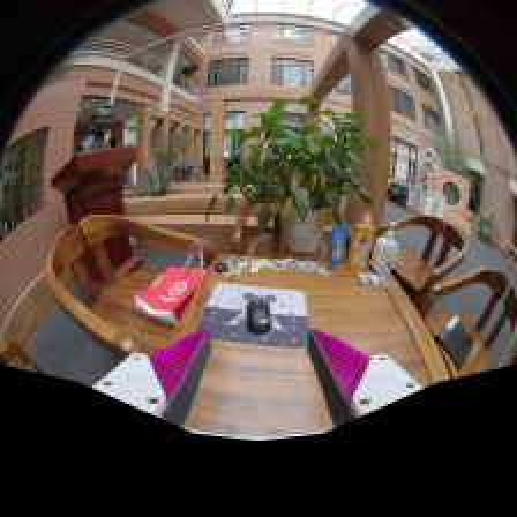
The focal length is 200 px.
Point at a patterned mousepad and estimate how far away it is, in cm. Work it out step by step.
Position in the image: (222, 315)
Edge pixels: (205, 309), (306, 320)
Apparent span = sqrt((306 - 205)^2 + (320 - 309)^2) = 102 px
Actual span: about 25.2 cm
Depth = focal length * actual span / apparent span = 200 * 25.2 / 102 = 49.4 cm
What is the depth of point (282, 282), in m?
0.612
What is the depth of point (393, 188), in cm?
552.7
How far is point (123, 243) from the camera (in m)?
1.466
